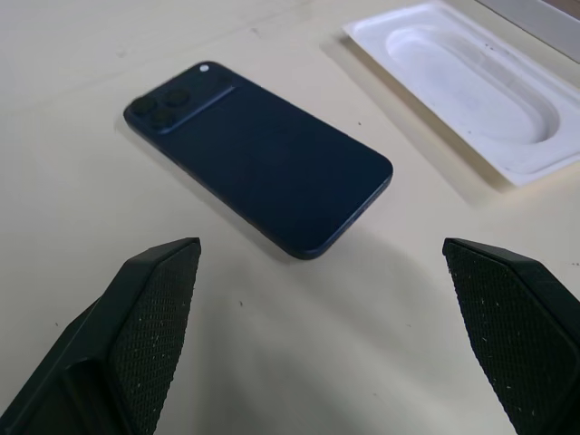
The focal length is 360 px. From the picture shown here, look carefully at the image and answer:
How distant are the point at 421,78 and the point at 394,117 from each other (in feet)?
0.142

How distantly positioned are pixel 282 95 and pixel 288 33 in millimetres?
77

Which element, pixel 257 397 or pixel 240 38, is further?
pixel 240 38

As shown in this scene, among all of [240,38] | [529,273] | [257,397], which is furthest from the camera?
[240,38]

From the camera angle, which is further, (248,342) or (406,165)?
(406,165)

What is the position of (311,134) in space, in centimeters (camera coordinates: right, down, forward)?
(1.1, -4.7, 19.8)

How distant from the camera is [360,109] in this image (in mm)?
218

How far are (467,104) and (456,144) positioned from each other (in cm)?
3.7

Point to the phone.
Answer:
(257, 164)

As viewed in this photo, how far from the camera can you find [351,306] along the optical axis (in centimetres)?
14.4

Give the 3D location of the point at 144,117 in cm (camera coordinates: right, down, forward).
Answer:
(-8.7, -6.1, 21.0)

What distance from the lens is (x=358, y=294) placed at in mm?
147

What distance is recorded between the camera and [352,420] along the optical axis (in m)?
0.120

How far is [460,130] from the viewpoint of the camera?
0.198 meters

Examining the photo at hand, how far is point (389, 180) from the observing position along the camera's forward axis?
0.181 m

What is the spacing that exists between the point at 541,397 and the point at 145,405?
73 mm

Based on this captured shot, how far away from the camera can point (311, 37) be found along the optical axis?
0.266 metres

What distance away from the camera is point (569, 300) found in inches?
2.51
